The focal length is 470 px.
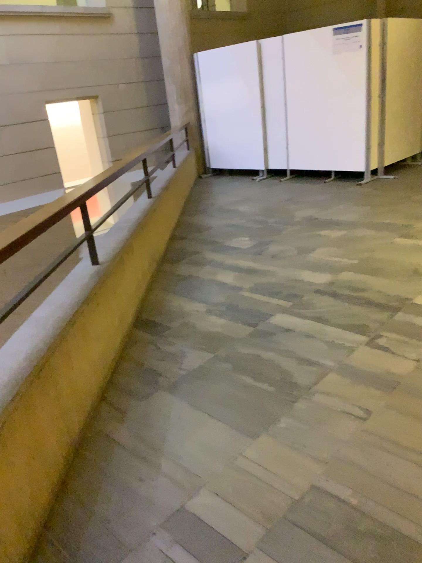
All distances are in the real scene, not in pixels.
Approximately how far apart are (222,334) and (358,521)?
1.41 metres

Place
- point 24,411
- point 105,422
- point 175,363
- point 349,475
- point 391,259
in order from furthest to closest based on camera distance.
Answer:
point 391,259 → point 175,363 → point 105,422 → point 349,475 → point 24,411

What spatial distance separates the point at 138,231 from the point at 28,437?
7.37 feet

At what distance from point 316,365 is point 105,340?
1119 millimetres

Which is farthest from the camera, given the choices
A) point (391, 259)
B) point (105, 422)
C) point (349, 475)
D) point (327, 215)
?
point (327, 215)

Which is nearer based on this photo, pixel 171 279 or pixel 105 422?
pixel 105 422

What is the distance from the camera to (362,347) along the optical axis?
8.17 ft

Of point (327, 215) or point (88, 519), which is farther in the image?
point (327, 215)

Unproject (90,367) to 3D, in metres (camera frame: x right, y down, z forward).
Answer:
(-0.58, 0.44, 2.26)

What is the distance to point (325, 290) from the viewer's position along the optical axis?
3215 millimetres

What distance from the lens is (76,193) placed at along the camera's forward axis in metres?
2.42

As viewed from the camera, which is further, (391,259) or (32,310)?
(391,259)

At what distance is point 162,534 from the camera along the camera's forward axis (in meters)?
1.56

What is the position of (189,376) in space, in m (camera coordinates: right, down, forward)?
(-0.11, 0.52, 2.42)

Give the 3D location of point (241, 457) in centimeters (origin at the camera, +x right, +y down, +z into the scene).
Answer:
(13, 72, 185)

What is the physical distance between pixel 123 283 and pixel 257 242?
173cm

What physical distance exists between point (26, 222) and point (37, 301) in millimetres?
422

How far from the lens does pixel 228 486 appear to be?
173cm

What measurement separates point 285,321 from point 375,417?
978mm

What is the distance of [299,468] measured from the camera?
1.77 m

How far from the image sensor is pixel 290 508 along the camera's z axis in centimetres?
161

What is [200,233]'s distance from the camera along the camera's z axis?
478 centimetres

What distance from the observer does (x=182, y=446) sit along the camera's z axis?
1.94 meters
